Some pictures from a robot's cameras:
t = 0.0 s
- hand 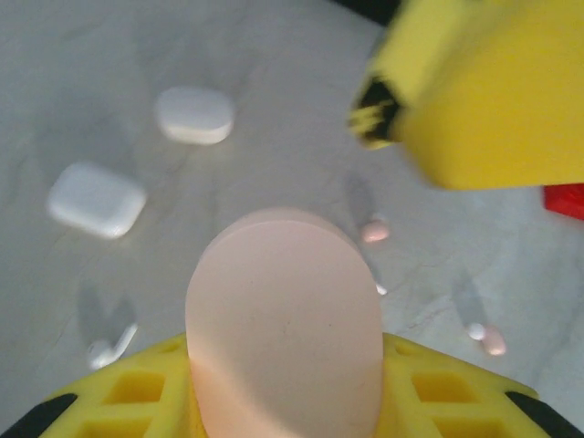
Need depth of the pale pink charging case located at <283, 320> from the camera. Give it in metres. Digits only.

0.07

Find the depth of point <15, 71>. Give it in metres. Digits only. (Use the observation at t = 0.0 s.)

0.29

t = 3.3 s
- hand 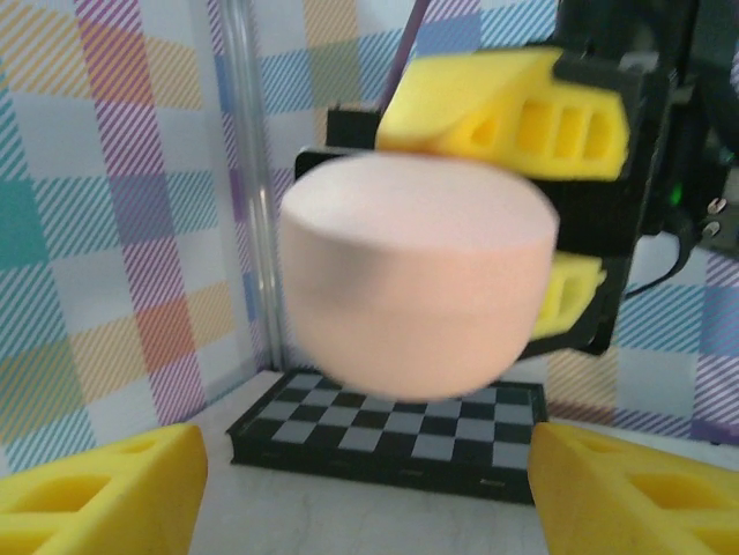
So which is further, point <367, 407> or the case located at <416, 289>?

point <367, 407>

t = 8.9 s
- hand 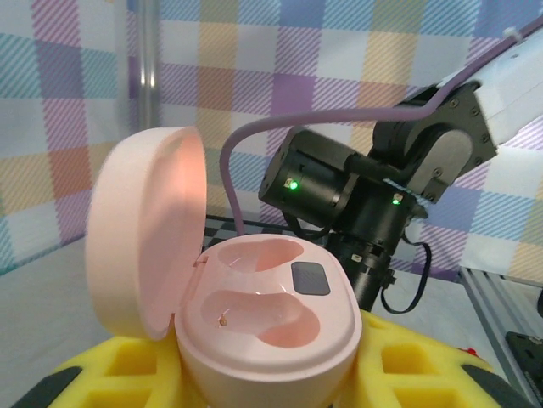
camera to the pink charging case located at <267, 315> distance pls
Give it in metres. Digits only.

0.07

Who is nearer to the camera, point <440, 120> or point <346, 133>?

point <440, 120>

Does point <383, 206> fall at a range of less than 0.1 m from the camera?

no

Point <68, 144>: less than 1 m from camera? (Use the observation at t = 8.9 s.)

yes

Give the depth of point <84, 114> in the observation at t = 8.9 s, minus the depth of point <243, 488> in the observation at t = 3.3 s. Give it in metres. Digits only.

0.14

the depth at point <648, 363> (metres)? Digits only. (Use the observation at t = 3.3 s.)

0.59

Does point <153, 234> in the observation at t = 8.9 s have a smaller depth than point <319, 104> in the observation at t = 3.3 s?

yes

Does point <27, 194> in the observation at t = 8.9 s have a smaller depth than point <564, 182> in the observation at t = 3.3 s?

no

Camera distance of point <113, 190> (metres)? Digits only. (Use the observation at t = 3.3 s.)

0.56

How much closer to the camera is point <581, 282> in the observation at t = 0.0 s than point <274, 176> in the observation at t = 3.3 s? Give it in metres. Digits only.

0.47

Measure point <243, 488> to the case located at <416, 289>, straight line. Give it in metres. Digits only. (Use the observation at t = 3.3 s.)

0.51

